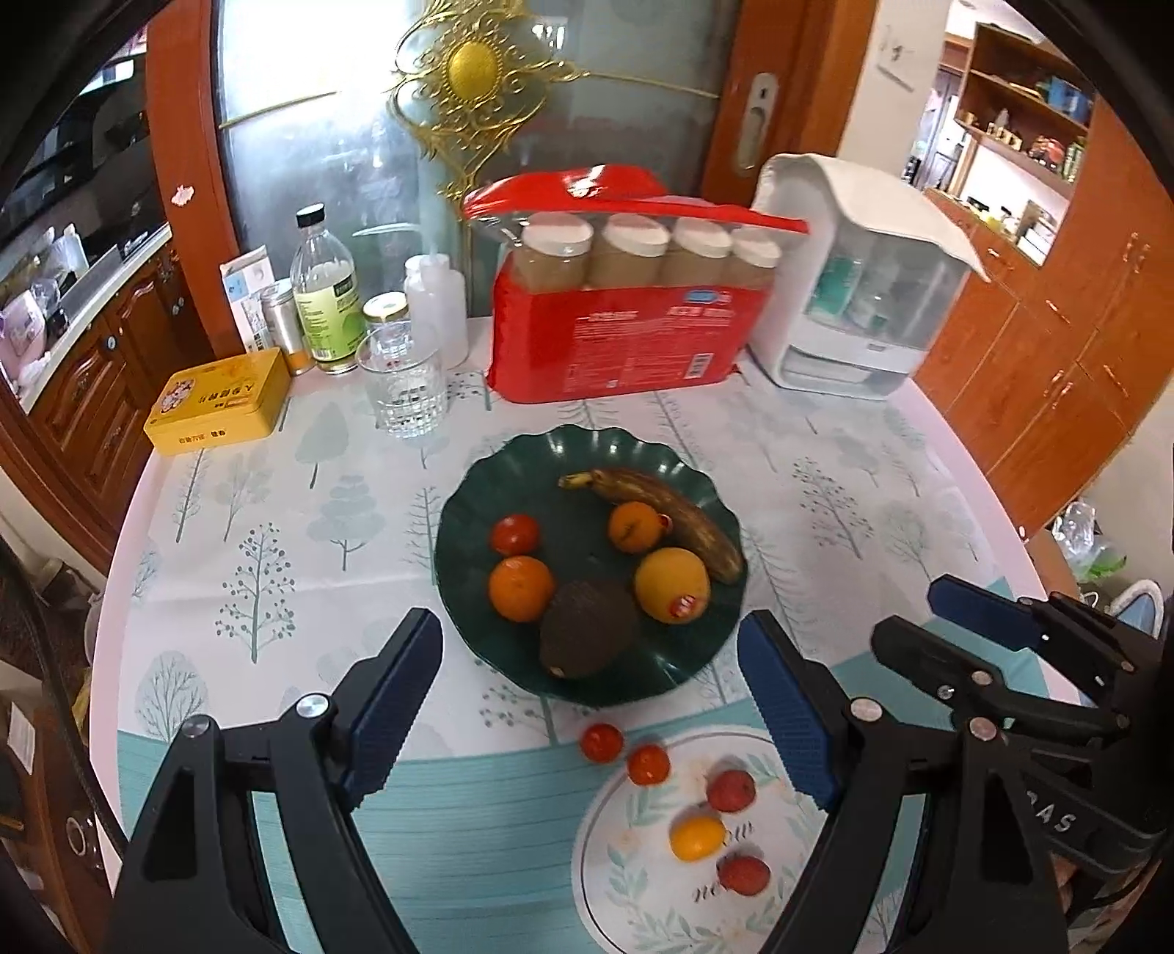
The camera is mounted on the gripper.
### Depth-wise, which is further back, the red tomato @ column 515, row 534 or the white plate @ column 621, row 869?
the red tomato

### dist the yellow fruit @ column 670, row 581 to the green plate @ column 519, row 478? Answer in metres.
0.160 metres

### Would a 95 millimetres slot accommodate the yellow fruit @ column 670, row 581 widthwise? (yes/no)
yes

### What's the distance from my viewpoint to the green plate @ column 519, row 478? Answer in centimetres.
38.6 centimetres

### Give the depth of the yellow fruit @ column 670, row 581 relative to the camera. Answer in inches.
11.9 inches

